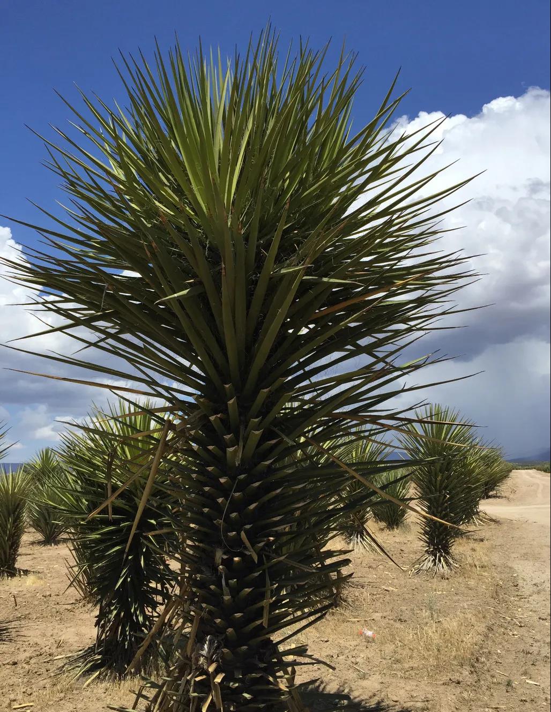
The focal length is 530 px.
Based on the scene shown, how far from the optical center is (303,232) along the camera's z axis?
9.27 feet

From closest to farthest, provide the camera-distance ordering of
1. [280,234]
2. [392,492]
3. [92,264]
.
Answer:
1. [280,234]
2. [92,264]
3. [392,492]

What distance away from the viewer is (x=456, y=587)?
7.55m

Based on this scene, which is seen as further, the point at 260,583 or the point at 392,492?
the point at 392,492

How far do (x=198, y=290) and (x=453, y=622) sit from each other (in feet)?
17.3

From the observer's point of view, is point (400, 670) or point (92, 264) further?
point (400, 670)

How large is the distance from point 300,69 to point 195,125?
2.35 ft

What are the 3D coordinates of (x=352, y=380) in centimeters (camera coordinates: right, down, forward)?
(38, 12, 260)

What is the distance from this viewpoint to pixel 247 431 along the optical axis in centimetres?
244

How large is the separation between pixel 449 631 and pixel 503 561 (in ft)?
7.98

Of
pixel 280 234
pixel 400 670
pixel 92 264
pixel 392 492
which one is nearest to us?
pixel 280 234

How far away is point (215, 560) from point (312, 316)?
4.02 feet

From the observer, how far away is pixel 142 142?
320cm

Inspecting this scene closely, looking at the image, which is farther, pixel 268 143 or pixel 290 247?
pixel 290 247

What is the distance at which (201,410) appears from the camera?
251cm

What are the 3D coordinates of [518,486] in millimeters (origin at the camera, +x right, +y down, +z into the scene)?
(3403, 1835, 7473)

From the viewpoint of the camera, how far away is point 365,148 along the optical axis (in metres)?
2.92

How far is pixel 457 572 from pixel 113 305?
7.70 meters

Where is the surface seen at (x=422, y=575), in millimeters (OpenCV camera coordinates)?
(2310, 3450, 8359)

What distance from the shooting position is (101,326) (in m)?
3.28

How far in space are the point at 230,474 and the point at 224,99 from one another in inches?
85.7

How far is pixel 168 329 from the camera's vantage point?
9.41ft

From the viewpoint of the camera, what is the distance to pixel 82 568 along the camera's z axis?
16.2 ft
